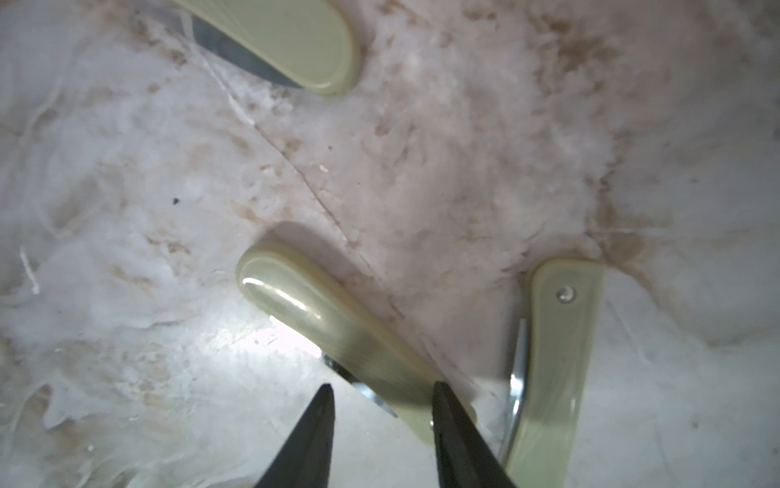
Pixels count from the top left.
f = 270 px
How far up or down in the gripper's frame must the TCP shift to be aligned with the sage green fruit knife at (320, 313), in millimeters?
Up: 26 mm.
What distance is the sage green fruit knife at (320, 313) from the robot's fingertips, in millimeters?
36 mm.
